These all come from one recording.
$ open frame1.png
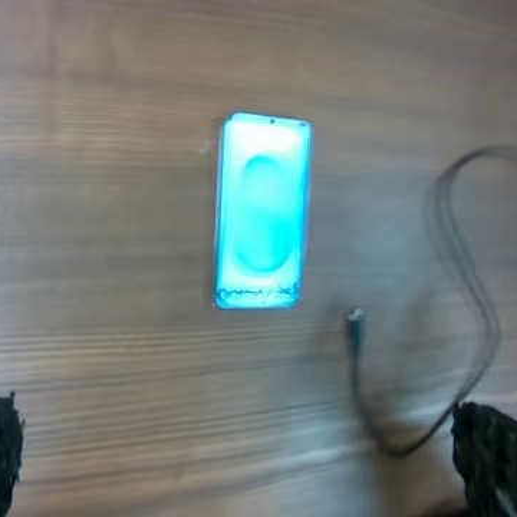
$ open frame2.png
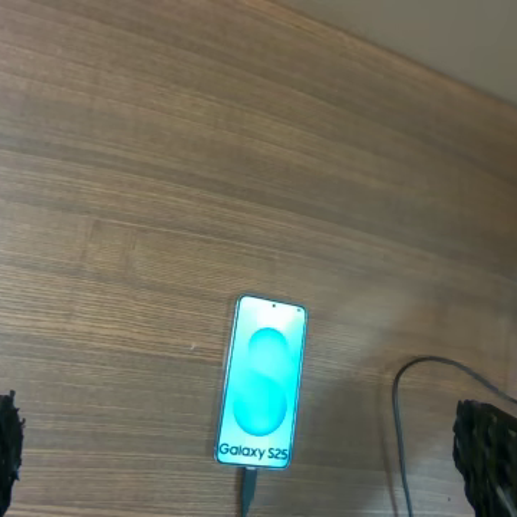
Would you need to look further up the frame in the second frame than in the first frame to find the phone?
no
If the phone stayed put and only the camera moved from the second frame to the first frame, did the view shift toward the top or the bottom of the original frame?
the bottom
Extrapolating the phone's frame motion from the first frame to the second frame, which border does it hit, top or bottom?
bottom
